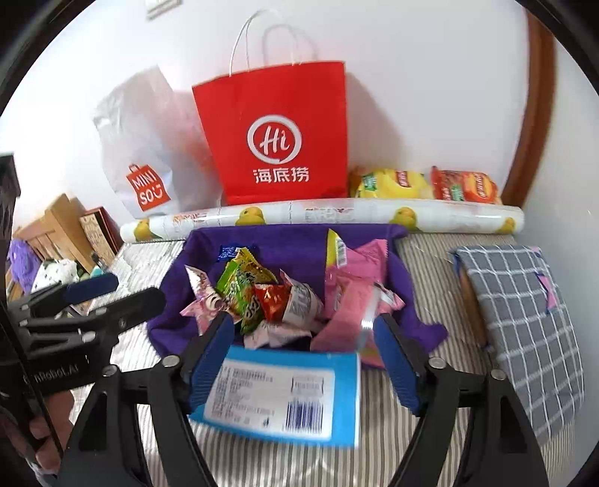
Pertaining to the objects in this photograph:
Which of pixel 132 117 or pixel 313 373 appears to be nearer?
pixel 313 373

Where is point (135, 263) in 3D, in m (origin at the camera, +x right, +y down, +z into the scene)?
(-0.352, 0.019, 0.388)

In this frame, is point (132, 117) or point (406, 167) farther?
point (406, 167)

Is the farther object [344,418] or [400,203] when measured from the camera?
[400,203]

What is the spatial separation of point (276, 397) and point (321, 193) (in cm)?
32.3

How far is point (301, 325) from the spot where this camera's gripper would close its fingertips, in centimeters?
11.9

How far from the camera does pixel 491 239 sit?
35.1 centimetres

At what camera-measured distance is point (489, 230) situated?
33.8 cm

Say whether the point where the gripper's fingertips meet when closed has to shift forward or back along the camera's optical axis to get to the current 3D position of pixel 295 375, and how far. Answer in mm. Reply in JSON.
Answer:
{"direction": "forward", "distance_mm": 55}

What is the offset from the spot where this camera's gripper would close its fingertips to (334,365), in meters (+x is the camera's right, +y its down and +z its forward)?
(0.026, 0.061, 0.060)

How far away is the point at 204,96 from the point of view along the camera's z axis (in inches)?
10.32

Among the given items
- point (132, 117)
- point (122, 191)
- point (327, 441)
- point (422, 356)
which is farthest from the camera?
point (122, 191)

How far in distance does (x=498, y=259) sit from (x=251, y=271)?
383 mm

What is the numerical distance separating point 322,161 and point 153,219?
1.127 ft

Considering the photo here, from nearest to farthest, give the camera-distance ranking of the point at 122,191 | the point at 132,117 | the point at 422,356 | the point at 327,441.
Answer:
the point at 422,356 → the point at 327,441 → the point at 132,117 → the point at 122,191

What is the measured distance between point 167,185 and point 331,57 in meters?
0.38

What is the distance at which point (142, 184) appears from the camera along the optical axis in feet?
1.17

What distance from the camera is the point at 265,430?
15.1 centimetres

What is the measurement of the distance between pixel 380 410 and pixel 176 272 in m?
0.33

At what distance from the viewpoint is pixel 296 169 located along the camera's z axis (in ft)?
1.18

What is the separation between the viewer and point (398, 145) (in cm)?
41.9

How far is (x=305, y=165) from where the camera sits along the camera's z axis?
0.35 metres

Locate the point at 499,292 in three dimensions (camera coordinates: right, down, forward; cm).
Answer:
(27.5, 5.3, 23.7)

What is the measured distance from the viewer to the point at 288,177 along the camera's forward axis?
14.74 inches

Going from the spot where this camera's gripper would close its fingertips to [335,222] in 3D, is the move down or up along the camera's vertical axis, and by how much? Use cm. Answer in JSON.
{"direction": "up", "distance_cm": 8.7}

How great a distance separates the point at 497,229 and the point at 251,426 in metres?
0.50

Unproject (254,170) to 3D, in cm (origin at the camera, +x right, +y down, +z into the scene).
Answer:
(-8.5, -14.3, 36.9)
